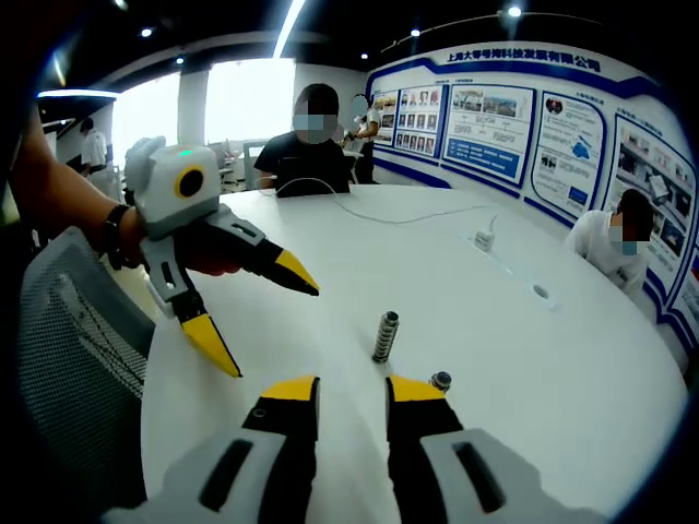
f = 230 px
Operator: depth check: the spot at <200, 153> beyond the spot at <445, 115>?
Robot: no
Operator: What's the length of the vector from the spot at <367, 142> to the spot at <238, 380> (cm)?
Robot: 252.3 cm
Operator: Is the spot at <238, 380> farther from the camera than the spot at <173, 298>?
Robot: yes
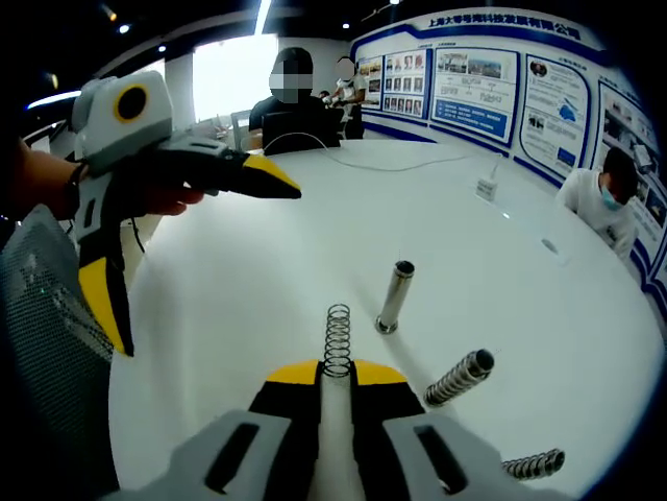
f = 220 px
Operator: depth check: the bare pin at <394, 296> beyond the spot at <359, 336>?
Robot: no
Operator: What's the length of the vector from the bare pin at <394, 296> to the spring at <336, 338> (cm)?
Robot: 5.2 cm
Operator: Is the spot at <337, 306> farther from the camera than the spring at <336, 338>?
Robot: yes
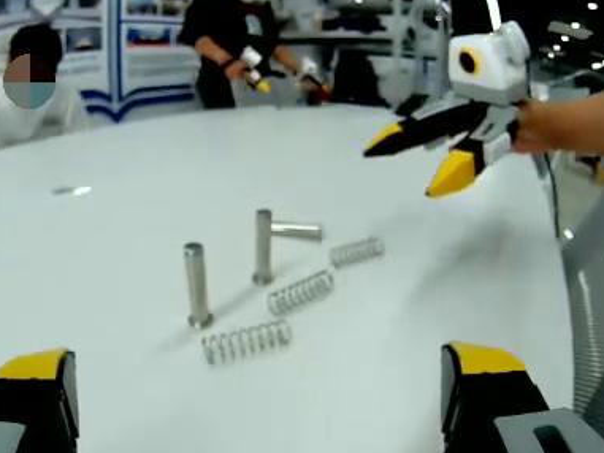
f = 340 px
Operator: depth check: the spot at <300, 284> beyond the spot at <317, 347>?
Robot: yes
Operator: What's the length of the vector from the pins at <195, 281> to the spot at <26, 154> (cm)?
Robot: 74.8 cm
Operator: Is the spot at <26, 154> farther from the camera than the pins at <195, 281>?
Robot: yes
